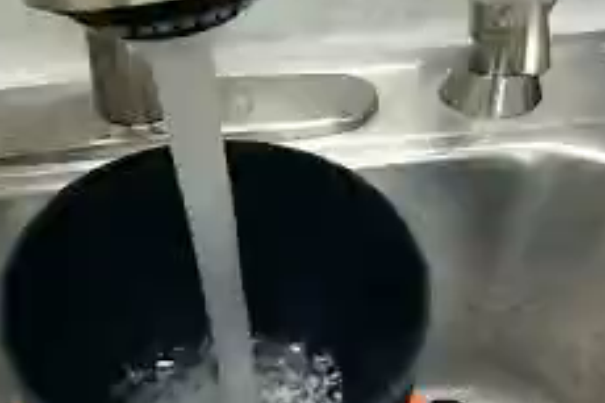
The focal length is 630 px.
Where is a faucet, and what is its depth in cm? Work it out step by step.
Pixel: (495, 85)
Edge pixels: (472, 39), (547, 62)
Apparent span = √((547 − 472)² + (62 − 39)²) = 78 px
Real span ≈ 3.9 cm
Distance = focal length × real span / apparent span = 630 × 3.9 / 78 = 31.5 cm
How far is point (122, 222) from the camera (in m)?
0.138
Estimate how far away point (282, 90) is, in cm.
36.7
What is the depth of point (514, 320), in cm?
38.1
